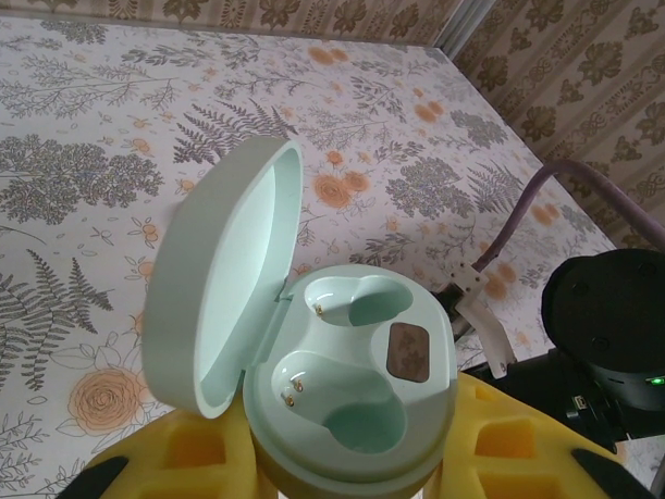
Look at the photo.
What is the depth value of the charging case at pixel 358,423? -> 86 millimeters
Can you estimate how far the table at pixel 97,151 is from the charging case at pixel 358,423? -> 369 millimeters
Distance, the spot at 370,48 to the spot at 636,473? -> 683 millimeters
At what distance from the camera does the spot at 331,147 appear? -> 511 millimeters
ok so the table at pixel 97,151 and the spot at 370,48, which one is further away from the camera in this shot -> the spot at 370,48
